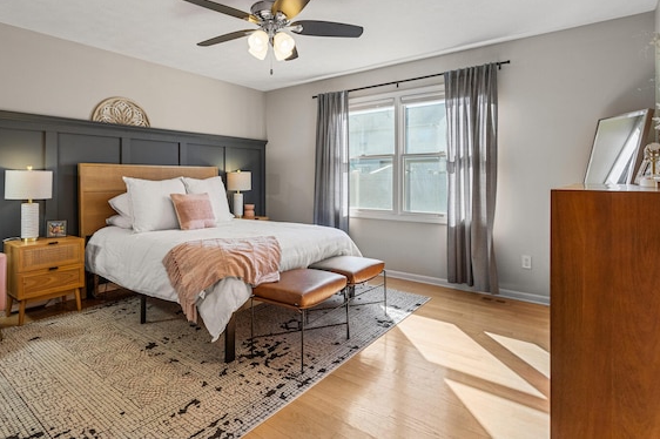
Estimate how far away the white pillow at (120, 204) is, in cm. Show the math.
Edge pixels: (122, 193), (122, 216)
Actual size ≈ 23.5 cm
Size in the image = 216 − 193 = 23 px
Focal length ≈ 370 px
Distance = focal length × actual size ÷ size in the image = 370 × 23.5 ÷ 23 = 378.0 cm
